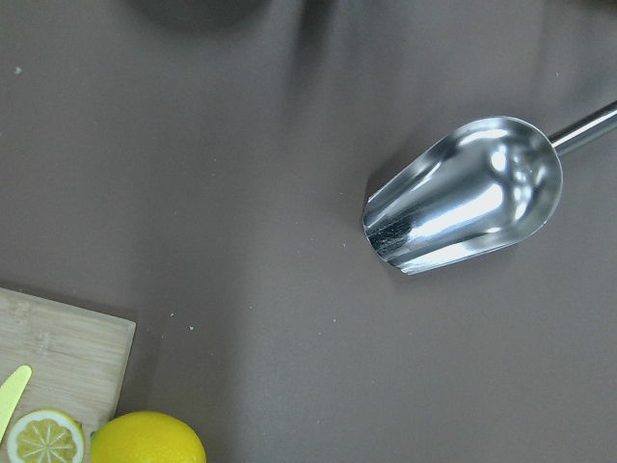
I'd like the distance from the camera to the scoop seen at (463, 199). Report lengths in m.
The scoop seen at (463, 199) sits about 0.34 metres away.
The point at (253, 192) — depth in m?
I'd estimate 0.36 metres.
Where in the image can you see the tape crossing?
I don't see the tape crossing anywhere in the frame.
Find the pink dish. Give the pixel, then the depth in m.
No pink dish in view, so I can't say.
